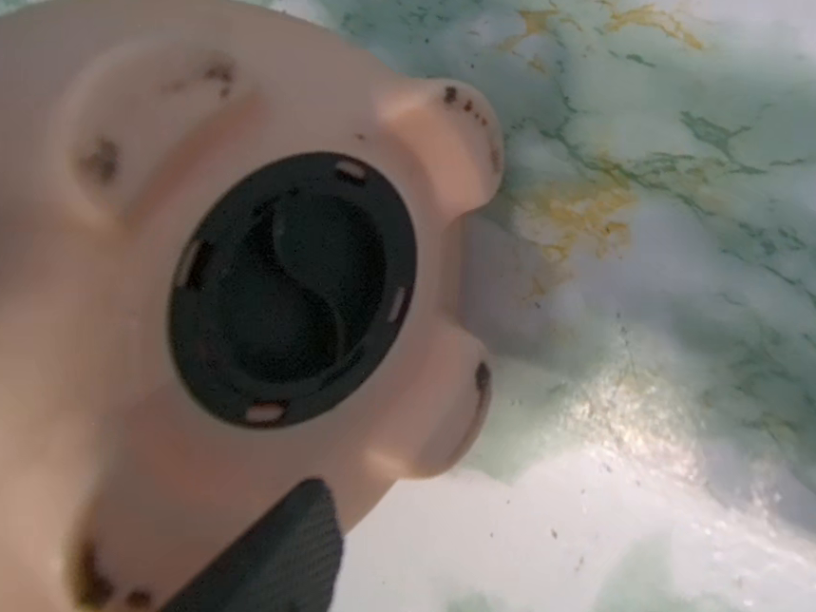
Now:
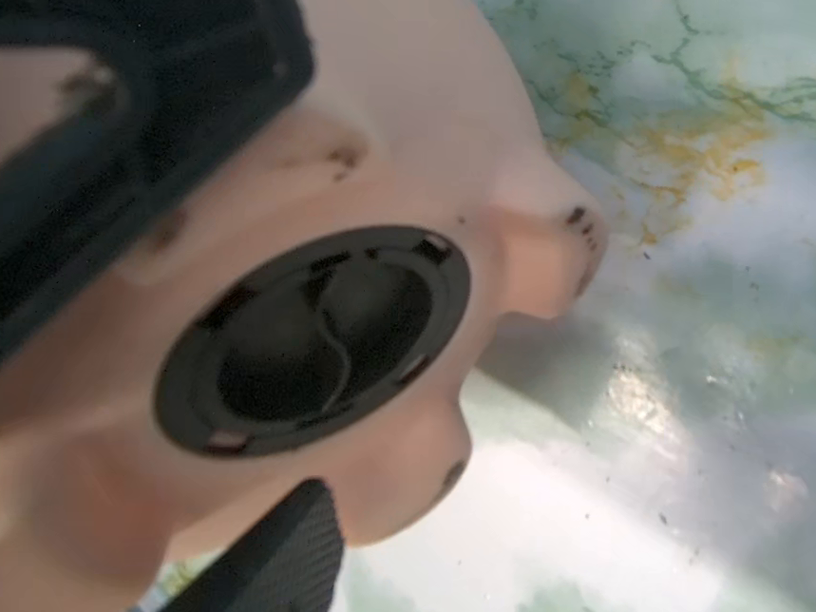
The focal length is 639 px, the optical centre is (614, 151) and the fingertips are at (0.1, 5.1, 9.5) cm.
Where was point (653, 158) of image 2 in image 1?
[541, 220]
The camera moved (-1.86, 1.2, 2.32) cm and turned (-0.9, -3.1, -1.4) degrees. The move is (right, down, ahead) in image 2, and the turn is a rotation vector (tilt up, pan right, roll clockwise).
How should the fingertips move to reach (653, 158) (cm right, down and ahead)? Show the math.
Match in image 1: (541, 220)
Lens distortion: small
Without the rotation = (541, 220) rotated by (0.9, 3.1, 1.4) degrees = (574, 208)
Shift in x = 574 - 653 = -79 px
Pixels from centre = 574 - 614 = -40 px
Depth = (focal length * move right - pixels from centre * move ahead) / shift = (639 * (-1.86) - (-40) * 2.32) / (-79) = (-1188.54 - (-92.8)) / (-79) = -1095.74 / (-79) = 13.9 cm
Right of the camera = (x - centre x) * depth / focal length = (653 - 614) * 13.9 / 639 = 0.8 cm
Down from the camera = (y - centre y) * depth / focal length = (158 - 151) * 13.9 / 639 = 0.2 cm
Offset = (right, down, depth) - fingertips = (0.8, 0.2, 13.9) - (0.1, 5.1, 9.5) = (0.7, -4.9, 4.4) cm
Would closing now pinch that exact spot? no
